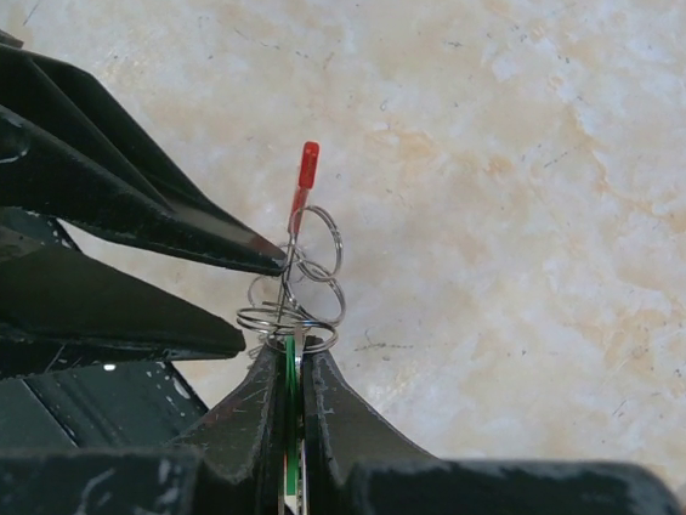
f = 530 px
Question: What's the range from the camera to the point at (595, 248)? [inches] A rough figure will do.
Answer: 12 in

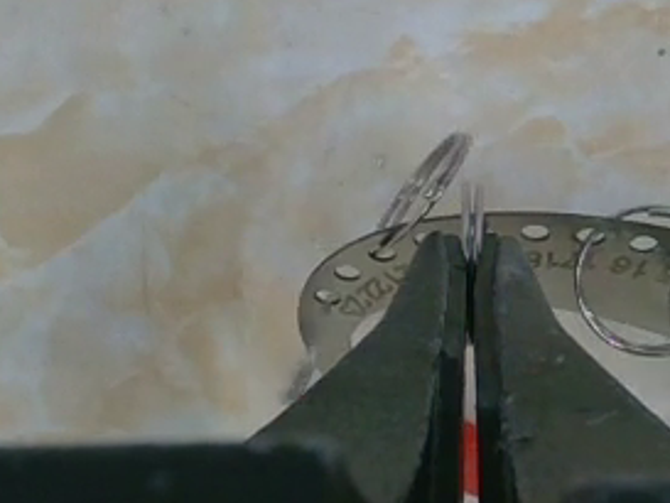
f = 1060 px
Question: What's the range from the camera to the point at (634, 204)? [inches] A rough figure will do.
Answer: 9 in

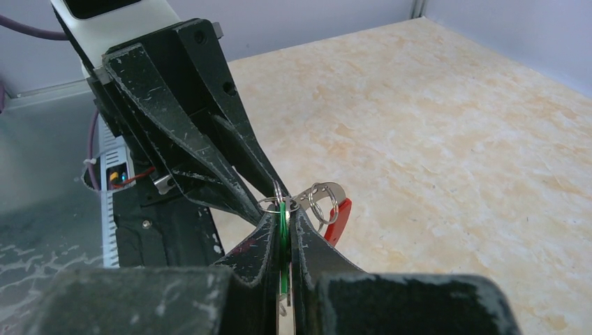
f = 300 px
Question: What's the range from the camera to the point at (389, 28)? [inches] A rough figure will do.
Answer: 31 in

